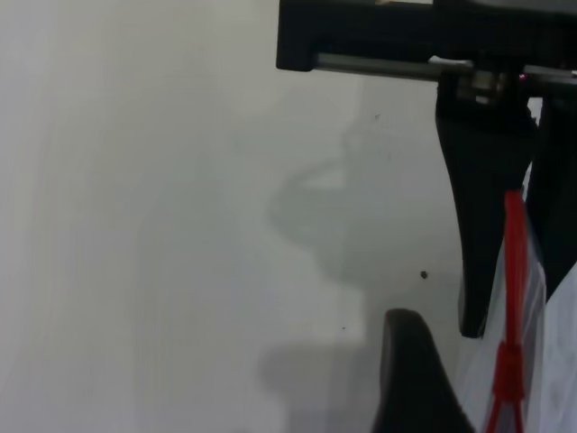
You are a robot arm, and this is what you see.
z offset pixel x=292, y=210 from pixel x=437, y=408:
25.7 centimetres
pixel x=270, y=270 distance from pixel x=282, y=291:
1.5 centimetres
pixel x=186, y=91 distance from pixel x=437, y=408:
32.0 centimetres
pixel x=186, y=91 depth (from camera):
36.9 centimetres
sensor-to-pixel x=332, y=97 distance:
36.2 centimetres
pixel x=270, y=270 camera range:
33.3 centimetres
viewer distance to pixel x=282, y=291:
33.0 centimetres
